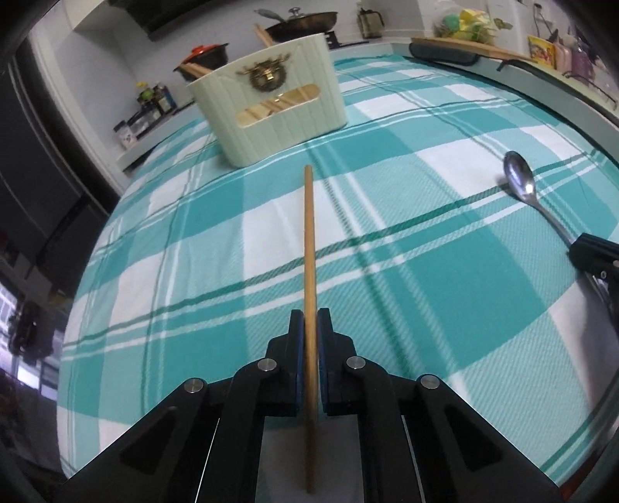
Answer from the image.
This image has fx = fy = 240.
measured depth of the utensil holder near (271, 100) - 8.4 inches
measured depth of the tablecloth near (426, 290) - 4.5 inches
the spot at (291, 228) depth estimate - 6.9 inches
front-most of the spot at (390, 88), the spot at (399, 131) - The spot at (399, 131)
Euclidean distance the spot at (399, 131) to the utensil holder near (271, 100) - 5.6 inches
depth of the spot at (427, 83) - 12.2 inches
